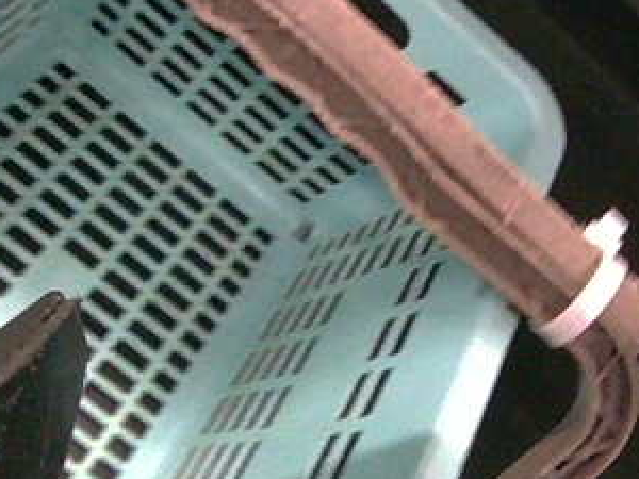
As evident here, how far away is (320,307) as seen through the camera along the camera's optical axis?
0.463m

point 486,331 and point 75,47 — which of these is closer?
point 486,331

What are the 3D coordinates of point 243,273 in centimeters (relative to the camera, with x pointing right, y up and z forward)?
(-4.5, -1.9, 52.1)

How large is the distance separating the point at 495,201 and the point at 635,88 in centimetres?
63.0

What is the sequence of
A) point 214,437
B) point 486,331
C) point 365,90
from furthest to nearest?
1. point 214,437
2. point 486,331
3. point 365,90

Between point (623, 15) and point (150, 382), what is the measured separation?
53.1 cm

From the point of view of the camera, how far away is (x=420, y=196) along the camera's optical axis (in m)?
0.217

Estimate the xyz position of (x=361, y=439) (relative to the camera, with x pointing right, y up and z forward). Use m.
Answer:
(0.016, -0.077, 0.341)

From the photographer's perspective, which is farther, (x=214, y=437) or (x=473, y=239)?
(x=214, y=437)

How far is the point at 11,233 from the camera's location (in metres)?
0.453

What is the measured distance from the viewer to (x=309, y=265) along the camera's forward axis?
518mm

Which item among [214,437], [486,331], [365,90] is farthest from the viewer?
[214,437]

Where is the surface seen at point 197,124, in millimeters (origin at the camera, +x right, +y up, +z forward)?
(-74, 70, 516)

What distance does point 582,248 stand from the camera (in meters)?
0.226

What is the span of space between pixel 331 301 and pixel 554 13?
0.441 meters

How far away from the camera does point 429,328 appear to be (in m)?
0.363

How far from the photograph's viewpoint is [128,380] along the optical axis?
0.461 meters

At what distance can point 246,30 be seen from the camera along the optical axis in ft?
0.667

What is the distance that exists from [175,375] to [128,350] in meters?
0.029

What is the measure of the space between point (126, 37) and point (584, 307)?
340 millimetres

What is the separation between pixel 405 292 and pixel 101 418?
168mm

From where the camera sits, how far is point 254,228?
52.7cm

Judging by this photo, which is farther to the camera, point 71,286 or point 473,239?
point 71,286
